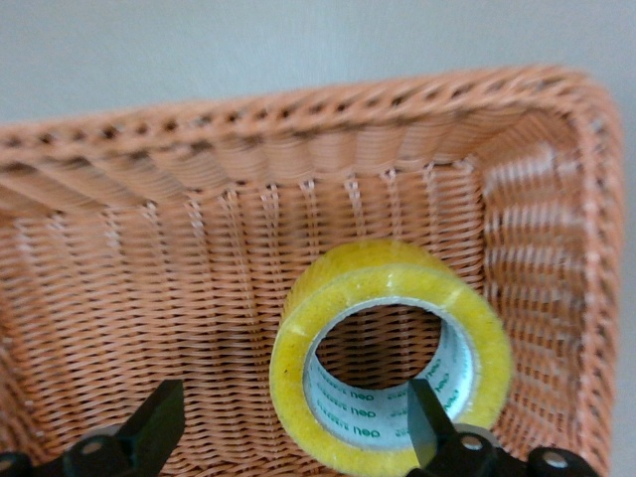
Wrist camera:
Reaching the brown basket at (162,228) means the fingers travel 7.5 cm to the left, 6.6 cm up and 4.8 cm forward.
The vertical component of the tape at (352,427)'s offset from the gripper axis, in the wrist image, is 3.4 cm down.
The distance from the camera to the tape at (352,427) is 19.4 cm.
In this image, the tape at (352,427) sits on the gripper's right.
